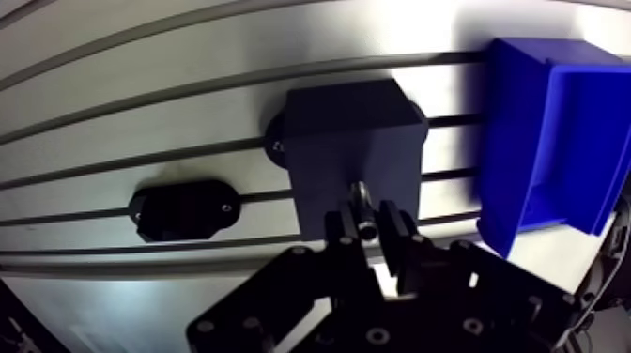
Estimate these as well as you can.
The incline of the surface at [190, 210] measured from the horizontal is 33 degrees.
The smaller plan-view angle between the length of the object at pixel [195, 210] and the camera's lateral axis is 2 degrees.
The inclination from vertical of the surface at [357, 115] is 0 degrees.
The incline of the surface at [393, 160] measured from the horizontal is 1 degree.
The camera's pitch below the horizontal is 55 degrees.
